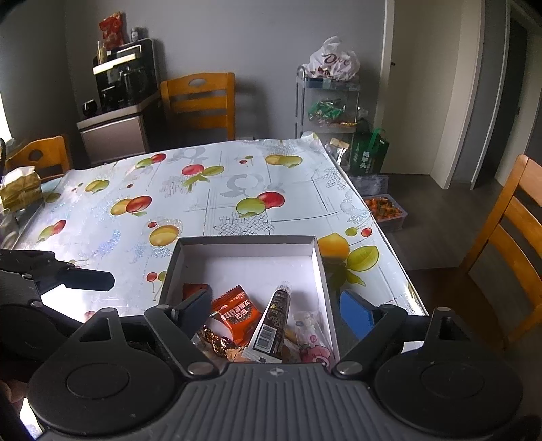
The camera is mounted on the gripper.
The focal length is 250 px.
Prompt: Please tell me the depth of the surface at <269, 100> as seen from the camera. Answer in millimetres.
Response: Roughly 1379 mm.

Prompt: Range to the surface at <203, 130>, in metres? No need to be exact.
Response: Roughly 1.34 m.

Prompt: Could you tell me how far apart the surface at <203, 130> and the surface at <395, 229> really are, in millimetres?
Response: Roughly 1351 mm.

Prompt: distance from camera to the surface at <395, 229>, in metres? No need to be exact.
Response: Roughly 1.53 m.

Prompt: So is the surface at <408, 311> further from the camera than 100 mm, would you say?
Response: Yes.

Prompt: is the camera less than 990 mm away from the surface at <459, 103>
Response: No.

